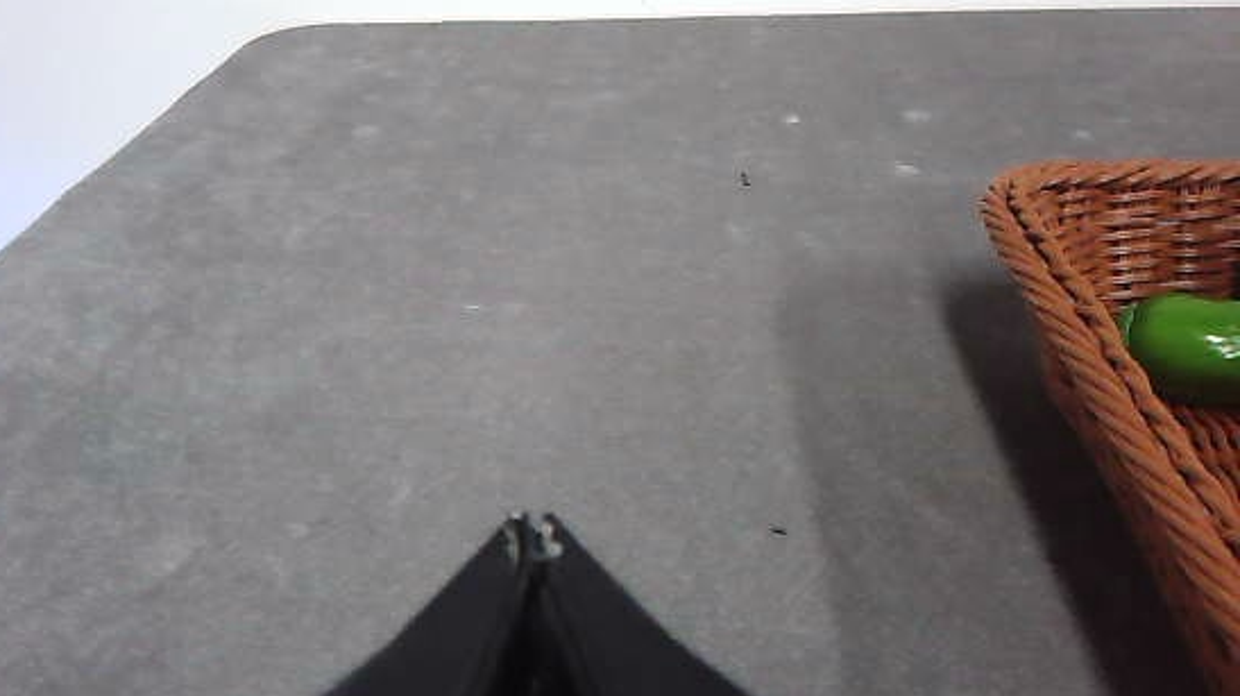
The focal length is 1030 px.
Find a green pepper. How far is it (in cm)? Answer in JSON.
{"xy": [1182, 338], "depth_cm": 31.0}
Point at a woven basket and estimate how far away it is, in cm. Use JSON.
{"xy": [1091, 236], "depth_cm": 34.8}
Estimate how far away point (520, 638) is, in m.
0.110
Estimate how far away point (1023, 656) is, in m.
0.259
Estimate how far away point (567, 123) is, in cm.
58.2
